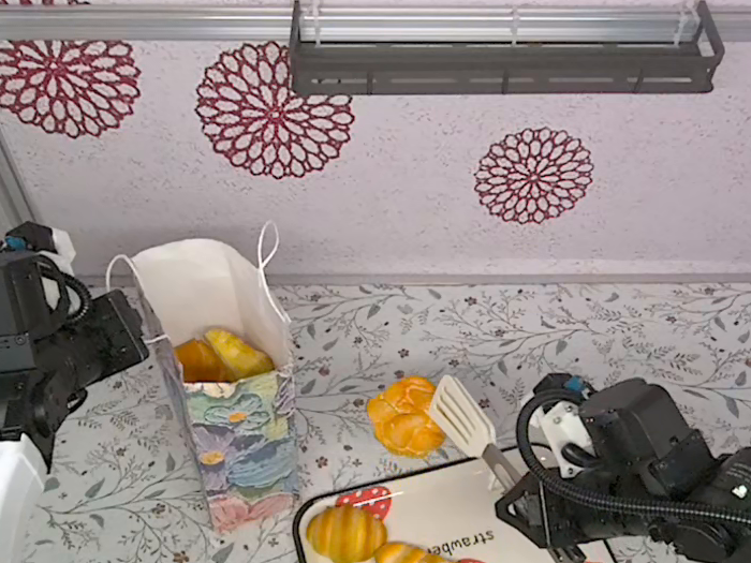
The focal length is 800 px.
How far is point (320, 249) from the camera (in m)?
1.243
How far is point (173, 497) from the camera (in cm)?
100.1
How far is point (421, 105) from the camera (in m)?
1.054
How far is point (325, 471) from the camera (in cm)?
103.4
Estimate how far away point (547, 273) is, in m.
1.279
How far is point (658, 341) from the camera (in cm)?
116.8
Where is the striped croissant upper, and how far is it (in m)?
(236, 355), 0.952 m
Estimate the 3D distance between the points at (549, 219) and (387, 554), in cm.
57.6
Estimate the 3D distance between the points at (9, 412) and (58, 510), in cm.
52.0
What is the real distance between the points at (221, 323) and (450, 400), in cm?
35.4
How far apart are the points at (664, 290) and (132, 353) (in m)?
0.853
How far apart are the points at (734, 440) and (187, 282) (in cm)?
73.3
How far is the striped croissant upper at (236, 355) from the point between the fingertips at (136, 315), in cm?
17.7
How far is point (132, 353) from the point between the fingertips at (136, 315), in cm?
10.9
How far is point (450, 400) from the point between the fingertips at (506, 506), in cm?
12.3
